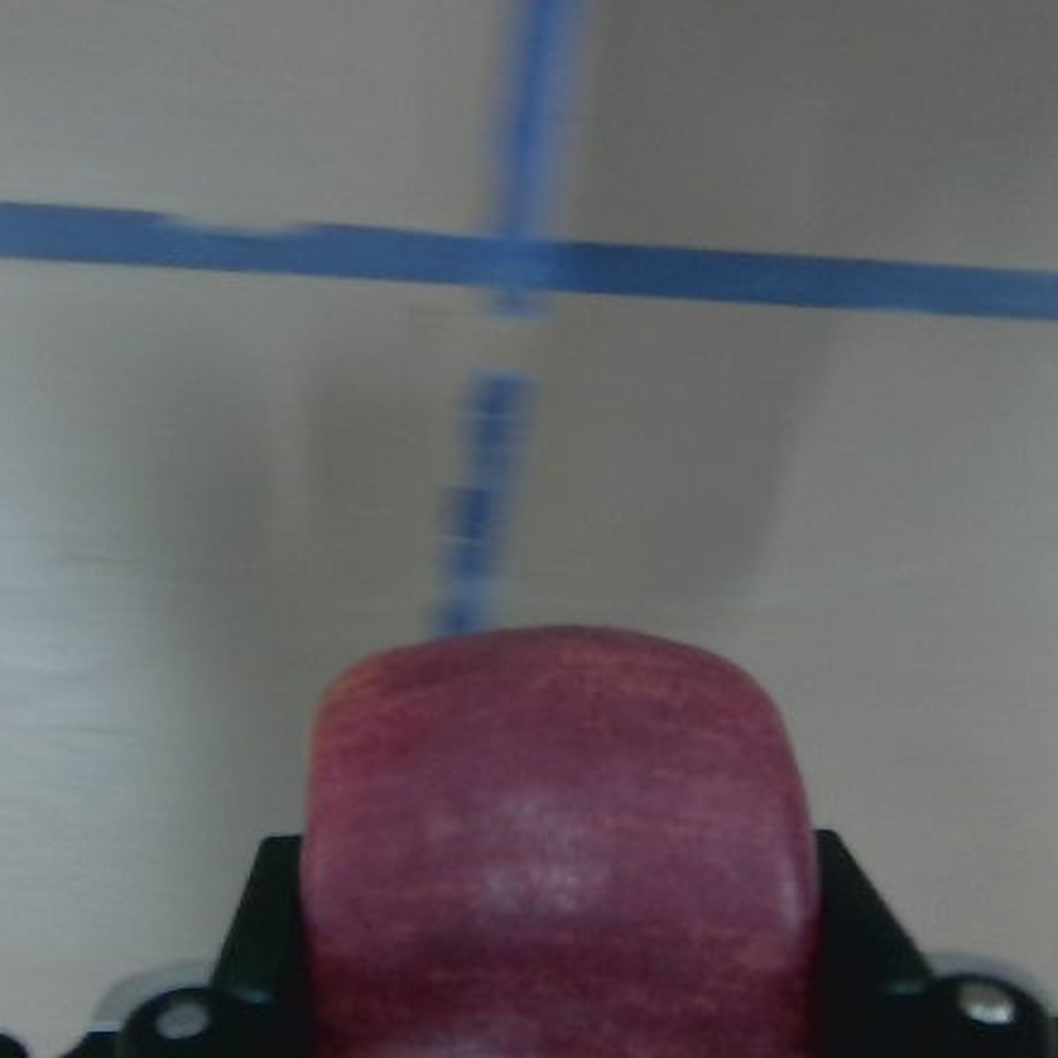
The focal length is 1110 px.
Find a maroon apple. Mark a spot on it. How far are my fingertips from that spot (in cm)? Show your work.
Where the fingertips would meet: pixel (544, 885), depth ~ 16.0 cm
Maroon apple: pixel (561, 852), depth ~ 13.2 cm
Forward = object depth - fingertip depth = 13.2 - 16.0 = -2.8 cm
Right of the fingertips ~ 0.0 cm
Down from the fingertips ~ -1.4 cm
Distance = sqrt(forward**2 + right**2 + down**2) = sqrt((-2.8)**2 + 0.0**2 + (-1.4)**2) = 3.1 cm
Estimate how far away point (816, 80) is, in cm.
20.4
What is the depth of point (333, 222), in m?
0.205
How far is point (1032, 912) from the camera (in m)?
0.278
